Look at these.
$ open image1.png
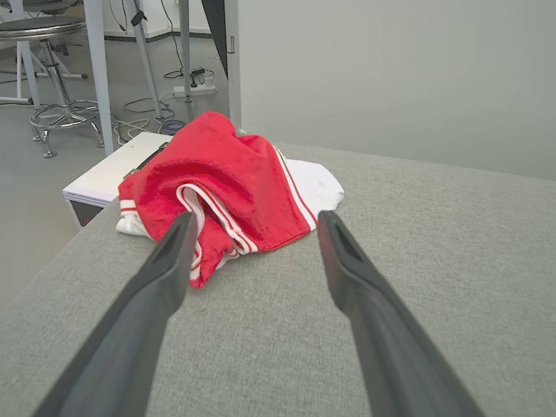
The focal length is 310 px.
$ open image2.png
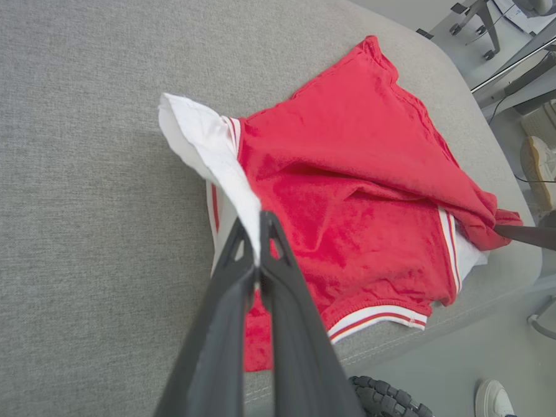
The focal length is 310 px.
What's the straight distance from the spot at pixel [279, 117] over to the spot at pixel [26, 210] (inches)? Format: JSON {"estimate_in": 7.6}
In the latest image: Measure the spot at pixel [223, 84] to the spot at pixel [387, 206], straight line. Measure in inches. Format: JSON {"estimate_in": 7.6}
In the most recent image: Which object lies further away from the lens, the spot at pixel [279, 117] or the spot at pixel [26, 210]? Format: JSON {"estimate": "spot at pixel [279, 117]"}
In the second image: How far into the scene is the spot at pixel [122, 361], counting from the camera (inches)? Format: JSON {"estimate_in": 6.5}
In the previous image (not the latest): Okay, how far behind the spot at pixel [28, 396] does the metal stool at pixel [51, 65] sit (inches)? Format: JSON {"estimate_in": 32.4}
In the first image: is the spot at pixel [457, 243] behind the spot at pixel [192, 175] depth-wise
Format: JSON {"estimate": true}
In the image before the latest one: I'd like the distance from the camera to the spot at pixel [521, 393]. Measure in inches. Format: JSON {"estimate_in": 8.0}
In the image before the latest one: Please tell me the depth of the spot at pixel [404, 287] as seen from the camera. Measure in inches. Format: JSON {"estimate_in": 10.1}
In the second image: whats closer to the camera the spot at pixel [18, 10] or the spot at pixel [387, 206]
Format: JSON {"estimate": "spot at pixel [18, 10]"}
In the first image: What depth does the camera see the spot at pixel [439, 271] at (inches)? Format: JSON {"estimate_in": 10.7}
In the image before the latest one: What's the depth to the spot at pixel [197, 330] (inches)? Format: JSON {"estimate_in": 8.8}
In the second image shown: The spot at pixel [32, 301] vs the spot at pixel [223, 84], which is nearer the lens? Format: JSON {"estimate": "spot at pixel [32, 301]"}
